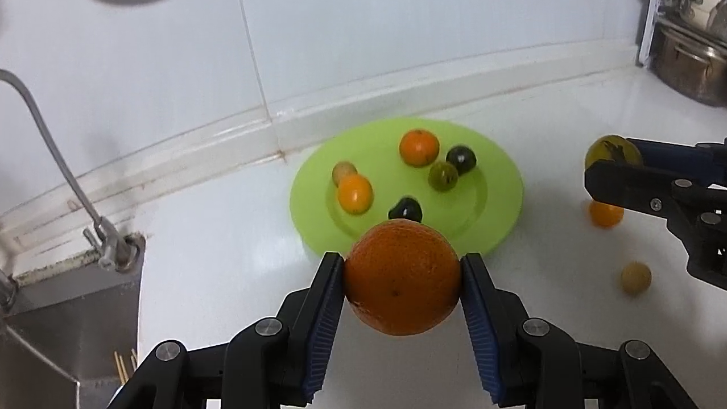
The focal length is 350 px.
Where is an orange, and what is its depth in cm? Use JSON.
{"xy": [404, 280], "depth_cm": 9.9}
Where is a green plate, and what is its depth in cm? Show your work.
Pixel: (479, 211)
Edge pixels: (292, 185), (523, 187)
Apparent size = √((523 - 292)² + (187 - 185)²) = 231 px
Real size ≈ 21.9 cm
Distance = focal length × real size / apparent size = 350 × 21.9 / 231 = 33.2 cm
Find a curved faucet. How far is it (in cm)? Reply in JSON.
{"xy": [116, 255], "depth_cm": 27.3}
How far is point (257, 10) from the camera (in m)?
0.31
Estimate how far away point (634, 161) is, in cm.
13.0
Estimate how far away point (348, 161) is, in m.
0.34
